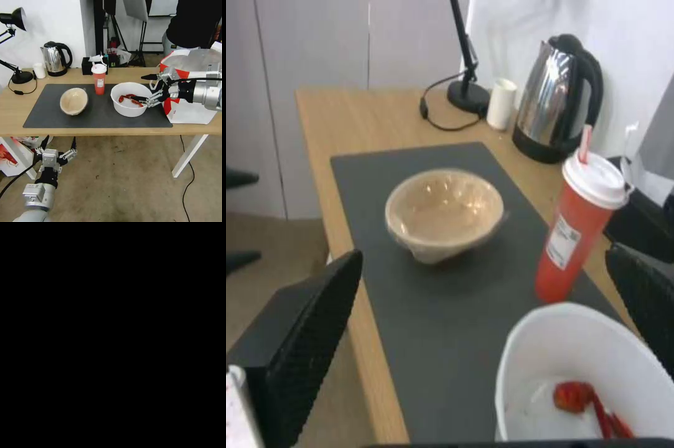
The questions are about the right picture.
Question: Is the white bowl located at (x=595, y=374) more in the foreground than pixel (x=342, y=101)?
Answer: yep

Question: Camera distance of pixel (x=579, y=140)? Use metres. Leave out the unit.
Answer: 0.761

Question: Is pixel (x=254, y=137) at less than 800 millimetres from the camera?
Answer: nope

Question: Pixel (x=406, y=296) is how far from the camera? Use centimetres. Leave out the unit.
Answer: 46.5

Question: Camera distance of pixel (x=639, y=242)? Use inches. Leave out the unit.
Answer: 23.7

